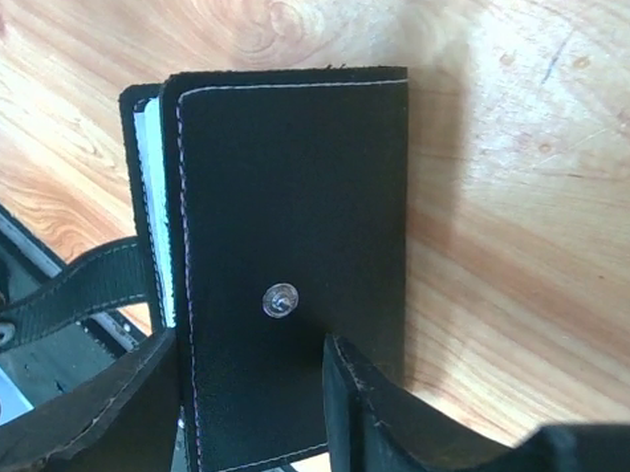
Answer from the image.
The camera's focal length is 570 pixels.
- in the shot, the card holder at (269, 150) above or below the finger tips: Above.
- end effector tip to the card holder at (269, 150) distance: 5.0 cm.
